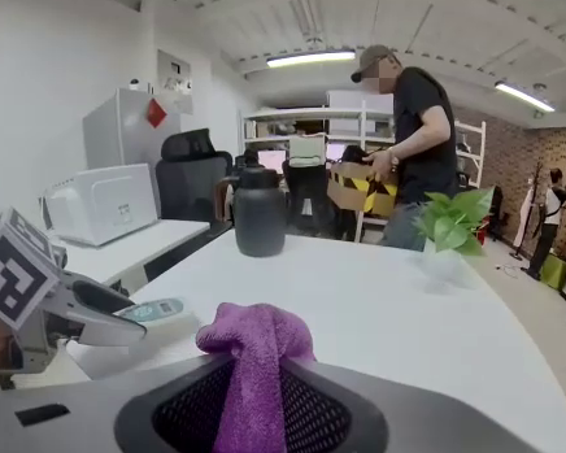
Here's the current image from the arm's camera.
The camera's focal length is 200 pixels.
The distance from the camera to the remote @ <153, 306> is 20 centimeters.
The distance from the camera to the spot at pixel <269, 133> is 335 centimeters.
The distance from the camera to the spot at pixel <122, 417> is 3 centimeters.
The distance from the camera to the spot at pixel <233, 127> is 294 centimeters.
The distance from the camera to the spot at pixel <332, 248> is 56 centimeters.
The distance from the camera to the spot at pixel <313, 82> is 318 centimeters.
The spot at pixel <287, 164> lies at roughly 175 centimeters from the camera.
The spot at pixel <101, 223> has a depth from the camera of 48 centimeters.
